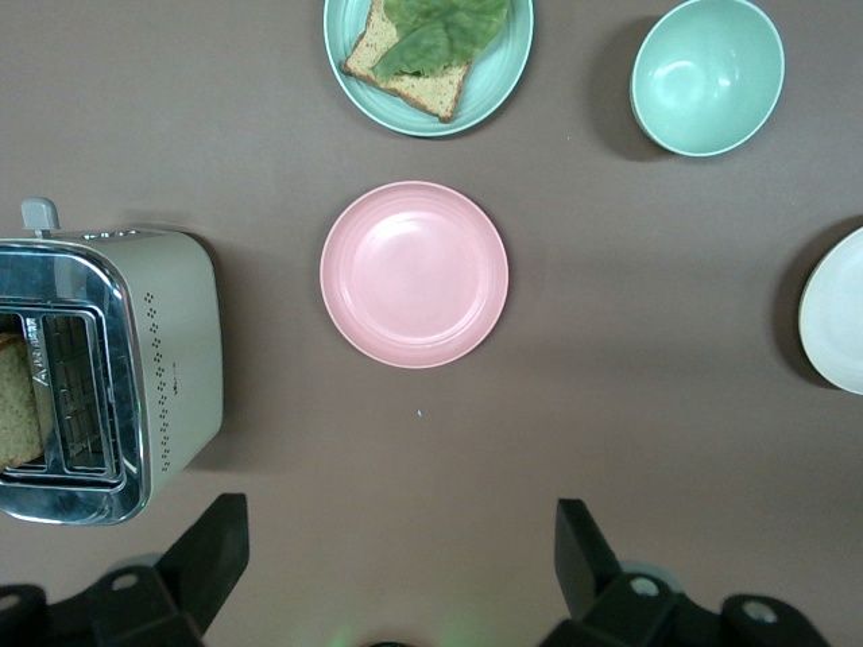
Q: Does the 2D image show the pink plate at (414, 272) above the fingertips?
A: yes
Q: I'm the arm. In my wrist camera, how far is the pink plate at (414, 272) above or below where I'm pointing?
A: up 3.4 inches
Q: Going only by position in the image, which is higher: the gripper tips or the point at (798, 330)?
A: the point at (798, 330)
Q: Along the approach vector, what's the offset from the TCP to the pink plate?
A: approx. 16.2 inches
